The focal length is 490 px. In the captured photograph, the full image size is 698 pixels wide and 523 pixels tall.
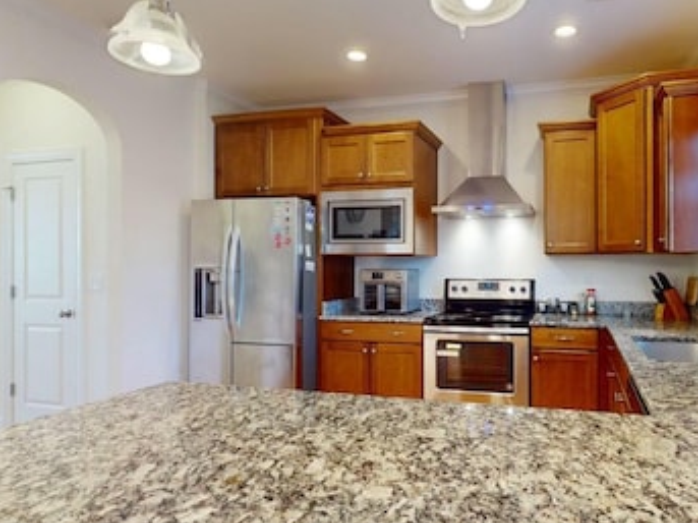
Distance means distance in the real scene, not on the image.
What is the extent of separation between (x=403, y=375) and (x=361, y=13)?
7.46 feet

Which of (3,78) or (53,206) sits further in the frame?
(53,206)

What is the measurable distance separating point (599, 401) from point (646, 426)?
6.81ft

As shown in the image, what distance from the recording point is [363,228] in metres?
3.67

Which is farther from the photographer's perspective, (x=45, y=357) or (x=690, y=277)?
(x=45, y=357)

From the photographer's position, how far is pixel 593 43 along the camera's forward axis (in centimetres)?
287

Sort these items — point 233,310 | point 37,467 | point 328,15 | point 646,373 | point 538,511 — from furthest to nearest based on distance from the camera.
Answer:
point 233,310 > point 328,15 > point 646,373 > point 37,467 > point 538,511

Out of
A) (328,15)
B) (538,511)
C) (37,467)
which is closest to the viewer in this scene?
(538,511)

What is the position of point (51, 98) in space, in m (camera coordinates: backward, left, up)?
(-4.17, 2.09, 1.20)

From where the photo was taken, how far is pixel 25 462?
1.00m

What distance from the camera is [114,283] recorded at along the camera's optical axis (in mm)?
3539

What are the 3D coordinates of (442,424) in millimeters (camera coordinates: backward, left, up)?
(-1046, -216, -358)

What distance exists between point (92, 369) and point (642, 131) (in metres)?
4.02

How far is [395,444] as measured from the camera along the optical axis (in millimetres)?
951

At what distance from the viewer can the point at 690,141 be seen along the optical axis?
253 cm

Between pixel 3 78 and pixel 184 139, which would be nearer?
pixel 3 78

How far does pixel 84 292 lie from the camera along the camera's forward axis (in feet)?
12.4

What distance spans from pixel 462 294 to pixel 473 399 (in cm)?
101

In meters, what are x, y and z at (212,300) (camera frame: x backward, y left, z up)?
(-3.78, 0.90, -0.28)

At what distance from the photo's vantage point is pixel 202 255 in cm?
382

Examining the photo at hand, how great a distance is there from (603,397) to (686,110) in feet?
5.89

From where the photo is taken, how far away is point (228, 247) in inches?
145

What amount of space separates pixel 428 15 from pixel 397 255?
1689 millimetres
